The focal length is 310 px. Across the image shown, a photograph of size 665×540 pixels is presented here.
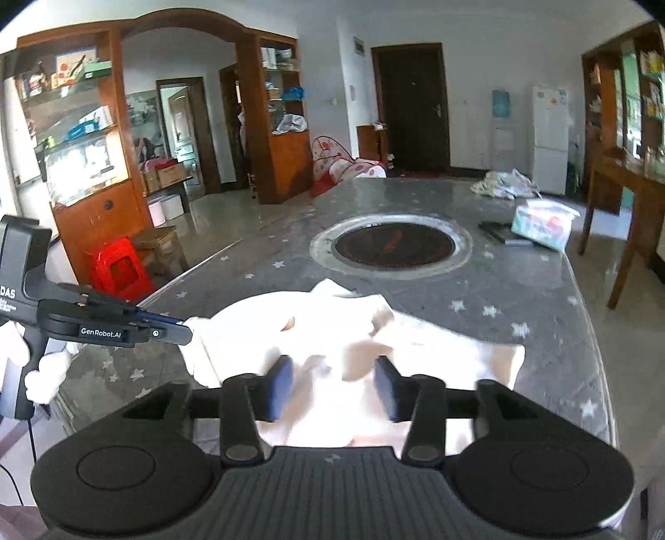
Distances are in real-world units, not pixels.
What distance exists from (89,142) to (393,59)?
4.062m

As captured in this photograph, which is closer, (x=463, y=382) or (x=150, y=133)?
(x=463, y=382)

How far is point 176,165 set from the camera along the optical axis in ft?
11.986

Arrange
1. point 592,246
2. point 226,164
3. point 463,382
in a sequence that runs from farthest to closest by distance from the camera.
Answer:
point 226,164
point 592,246
point 463,382

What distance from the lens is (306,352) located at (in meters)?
0.311

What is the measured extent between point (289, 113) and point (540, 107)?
3.265m

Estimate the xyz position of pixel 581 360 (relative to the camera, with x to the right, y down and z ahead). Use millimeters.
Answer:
(287, 85, 262)

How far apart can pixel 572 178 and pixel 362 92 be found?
10.239 feet

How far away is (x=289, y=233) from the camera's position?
692 millimetres

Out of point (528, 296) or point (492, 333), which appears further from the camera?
point (528, 296)

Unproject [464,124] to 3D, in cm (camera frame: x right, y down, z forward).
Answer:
(186.4, -230.2, 363.2)

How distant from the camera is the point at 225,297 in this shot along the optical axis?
0.477 metres

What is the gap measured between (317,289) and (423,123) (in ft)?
14.648

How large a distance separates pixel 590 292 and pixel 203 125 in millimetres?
5258

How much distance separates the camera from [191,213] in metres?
3.841

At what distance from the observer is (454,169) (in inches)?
158.67

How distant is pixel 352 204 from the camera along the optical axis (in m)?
0.842

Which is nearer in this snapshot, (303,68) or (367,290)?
(367,290)

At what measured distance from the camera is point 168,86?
3382mm

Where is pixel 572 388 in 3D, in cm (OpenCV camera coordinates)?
(24.9, 10.5, 23.6)

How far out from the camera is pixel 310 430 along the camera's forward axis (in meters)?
0.199

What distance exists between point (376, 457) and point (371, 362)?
25.7cm

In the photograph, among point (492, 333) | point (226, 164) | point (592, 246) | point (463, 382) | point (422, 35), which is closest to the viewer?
point (463, 382)
